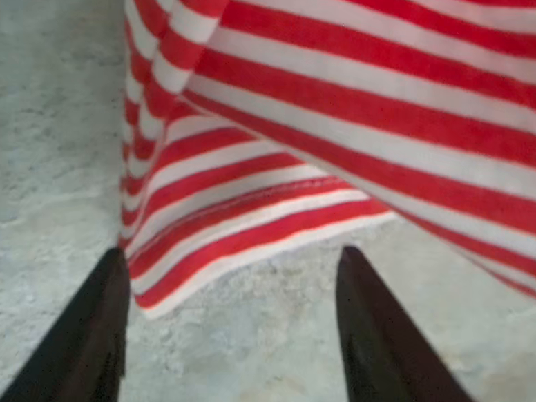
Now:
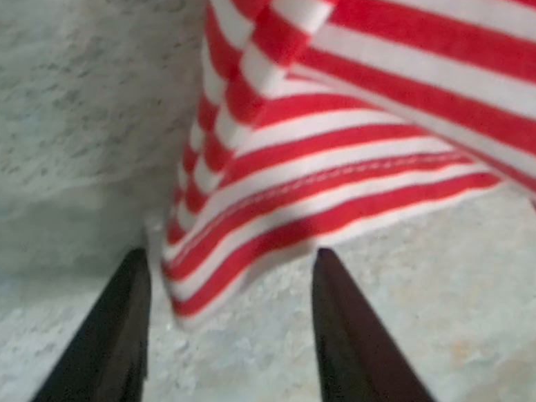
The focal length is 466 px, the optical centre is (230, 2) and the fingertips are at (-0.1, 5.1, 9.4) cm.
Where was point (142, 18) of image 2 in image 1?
[92, 71]
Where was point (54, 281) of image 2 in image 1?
[54, 274]
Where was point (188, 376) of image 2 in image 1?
[175, 361]
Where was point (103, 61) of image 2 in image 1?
[66, 104]
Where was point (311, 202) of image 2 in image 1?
[244, 216]
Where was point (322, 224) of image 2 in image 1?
[261, 235]
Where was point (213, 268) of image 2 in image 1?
[163, 269]
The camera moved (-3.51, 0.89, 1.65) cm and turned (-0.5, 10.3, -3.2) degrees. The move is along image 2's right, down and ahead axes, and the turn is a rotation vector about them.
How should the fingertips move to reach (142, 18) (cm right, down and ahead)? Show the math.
In image 1: (92, 71)
Lens distortion: small
Corrected for the turn = (92, 71) rotated by (0.5, -10.3, 3.2) degrees = (-9, 61)
Parallax in x = -9 - 142 = -151 px
Pixels from centre = -9 - 230 = -239 px
Depth = (focal length * move right - pixels from centre * move ahead) / parallax = (466 * (-3.51) - (-239) * 1.65) / (-151) = (-1635.66 - (-394.35)) / (-151) = -1241.31 / (-151) = 8.2 cm
Right of the camera = (x - centre x) * depth / focal length = (142 - 230) * 8.2 / 466 = -1.5 cm
Down from the camera = (y - centre y) * depth / focal length = (18 - 2) * 8.2 / 466 = 0.3 cm
From the fingertips = (right, down, depth) - fingertips = (-1.5, 0.3, 8.2) - (-0.1, 5.1, 9.4) = (-1.4, -4.8, -1.2) cm
Between the fingers? no
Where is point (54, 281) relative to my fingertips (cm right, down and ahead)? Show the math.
In image 1: (54, 274)
Lens distortion: small
Corrected for the turn = (54, 274) rotated by (0.5, -10.3, 3.2) degrees = (-65, 280)
Parallax in x = -65 - 54 = -119 px
Pixels from centre = -65 - 230 = -295 px
Depth = (focal length * move right - pixels from centre * move ahead) / parallax = (466 * (-3.51) - (-295) * 1.65) / (-119) = (-1635.66 - (-486.75)) / (-119) = -1148.91 / (-119) = 9.7 cm
Right of the camera: about -3.6 cm
Down from the camera: about 5.4 cm
From the fingertips = (right, down, depth) - fingertips = (-3.6, 5.4, 9.7) - (-0.1, 5.1, 9.4) = (-3.5, 0.3, 0.3) cm
Between the fingers? maybe
